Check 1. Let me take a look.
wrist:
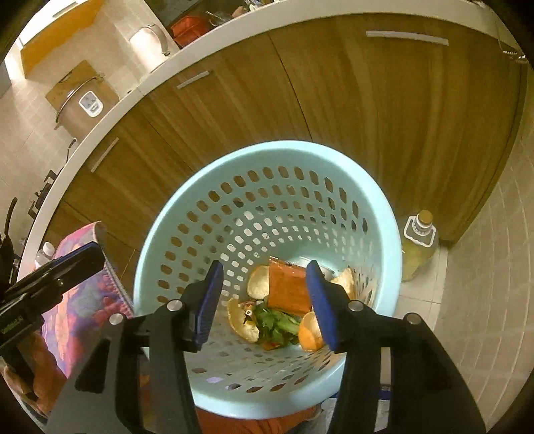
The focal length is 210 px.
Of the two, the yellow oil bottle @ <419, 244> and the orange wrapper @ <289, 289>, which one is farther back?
The yellow oil bottle
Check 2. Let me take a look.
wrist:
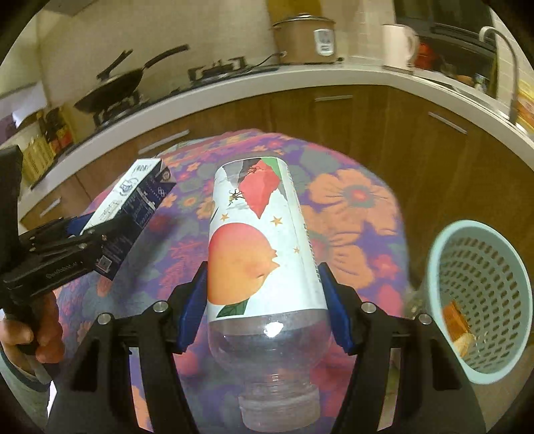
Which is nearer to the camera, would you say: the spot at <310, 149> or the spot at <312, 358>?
The spot at <312, 358>
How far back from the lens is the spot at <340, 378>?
About 4.1 inches
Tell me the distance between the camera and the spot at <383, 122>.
About 25.0 inches
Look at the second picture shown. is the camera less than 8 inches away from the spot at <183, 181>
No
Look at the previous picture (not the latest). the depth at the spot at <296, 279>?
About 10.9 inches
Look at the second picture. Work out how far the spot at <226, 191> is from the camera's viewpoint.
About 5.2 inches
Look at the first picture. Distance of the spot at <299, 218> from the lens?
About 12.0 inches
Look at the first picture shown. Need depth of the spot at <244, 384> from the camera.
About 5.5 inches
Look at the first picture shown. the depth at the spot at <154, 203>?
About 27.3 inches
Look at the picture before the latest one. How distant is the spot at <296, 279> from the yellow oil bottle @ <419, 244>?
About 14.3 inches
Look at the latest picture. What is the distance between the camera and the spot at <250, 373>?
About 2.8 inches
